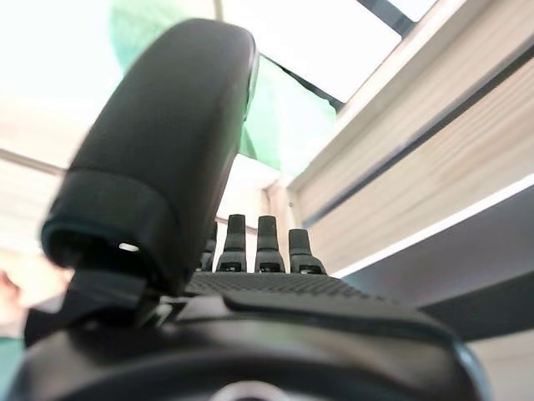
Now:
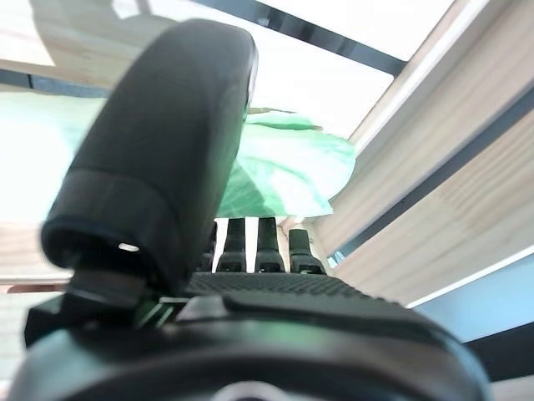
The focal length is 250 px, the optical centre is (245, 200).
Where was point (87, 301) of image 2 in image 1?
on the gripper
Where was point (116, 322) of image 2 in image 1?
on the gripper
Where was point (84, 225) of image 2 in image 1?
on the gripper
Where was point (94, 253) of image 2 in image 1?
on the gripper
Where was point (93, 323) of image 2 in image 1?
on the gripper
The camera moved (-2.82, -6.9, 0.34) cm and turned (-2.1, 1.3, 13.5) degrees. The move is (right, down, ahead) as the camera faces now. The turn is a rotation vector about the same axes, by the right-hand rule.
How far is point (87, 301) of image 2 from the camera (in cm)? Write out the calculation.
In image 1: it moves with the camera, so can't triangulate
Estimated depth ≈ 4.9 cm
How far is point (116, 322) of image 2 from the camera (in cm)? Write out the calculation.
In image 1: it moves with the camera, so can't triangulate
Estimated depth ≈ 5.0 cm
